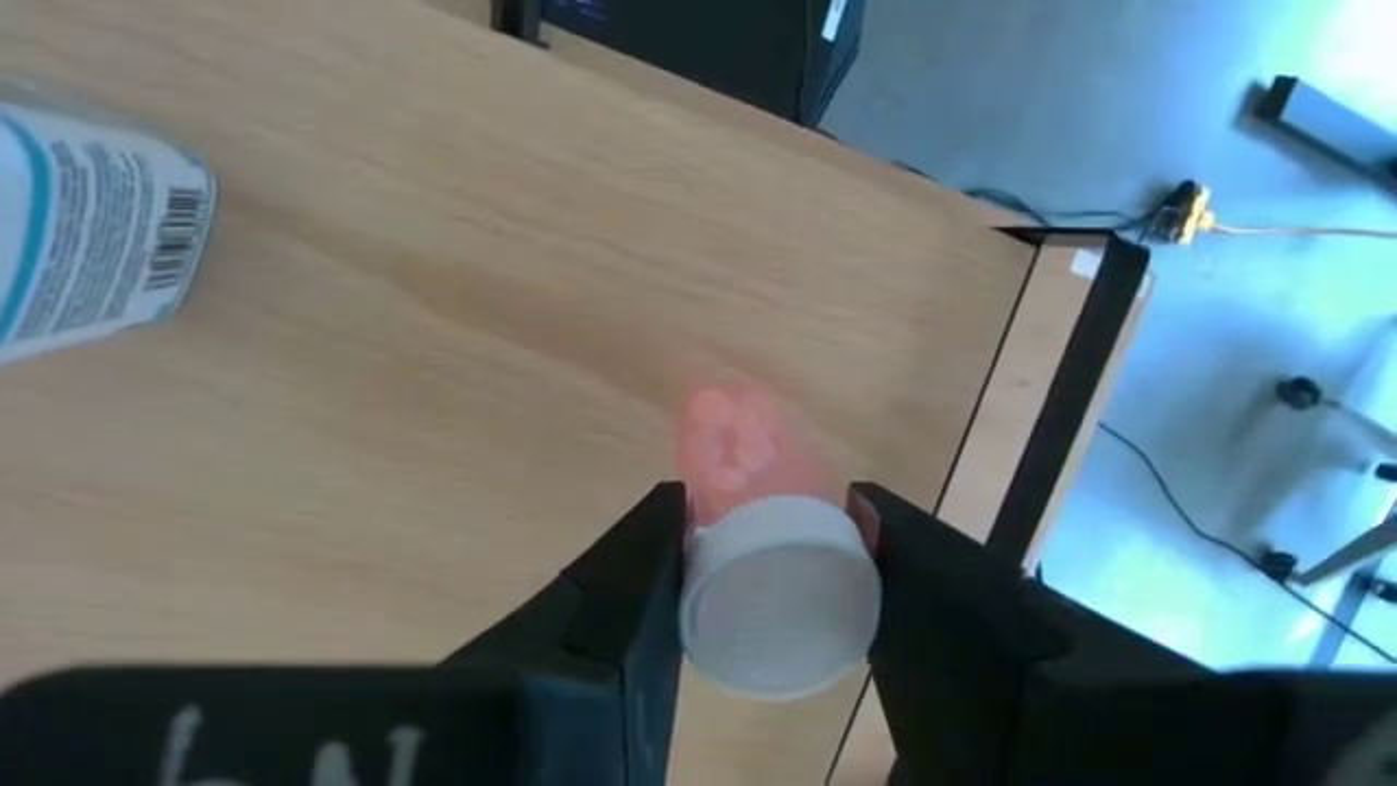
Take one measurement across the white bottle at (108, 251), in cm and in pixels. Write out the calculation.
Real size: about 3.3 cm
Edge pixels: (108, 123), (108, 332)
Size in the image = 332 - 123 = 209 px
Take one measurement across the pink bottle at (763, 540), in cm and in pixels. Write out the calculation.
Real size: about 2.0 cm
Edge pixels: (689, 541), (860, 539)
Size in the image = sqrt((860 - 689)^2 + (541 - 539)^2) = 171 px
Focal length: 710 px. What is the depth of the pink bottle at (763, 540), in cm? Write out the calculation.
Distance from the camera = focal length * real size / size in the image = 710 * 2.0 / 171 = 8.3 cm
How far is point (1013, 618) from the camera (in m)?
0.06
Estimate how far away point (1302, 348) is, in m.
1.37
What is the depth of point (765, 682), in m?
0.09
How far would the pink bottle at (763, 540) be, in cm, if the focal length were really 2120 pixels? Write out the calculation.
Distance from the camera = focal length * real size / size in the image = 2120 * 2.0 / 171 = 24.8 cm
